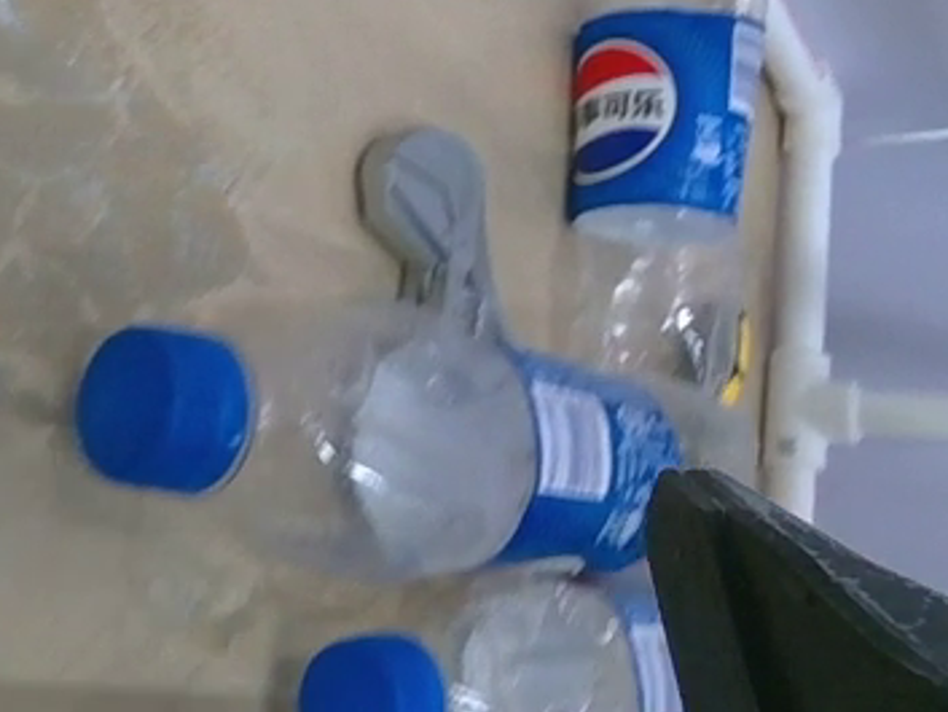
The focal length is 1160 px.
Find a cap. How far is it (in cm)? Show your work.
Position in the image: (167, 380)
Edges: (80, 394), (252, 422)
Size in the image = √((252 − 80)² + (422 − 394)²) = 174 px
Real size ≈ 3.2 cm
Distance from the camera = focal length × real size / size in the image = 1160 × 3.2 / 174 = 21.3 cm
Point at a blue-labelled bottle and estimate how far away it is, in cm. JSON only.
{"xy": [406, 452], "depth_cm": 25.2}
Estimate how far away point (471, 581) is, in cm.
29.8
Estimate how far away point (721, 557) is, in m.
0.12
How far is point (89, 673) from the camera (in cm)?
23.0
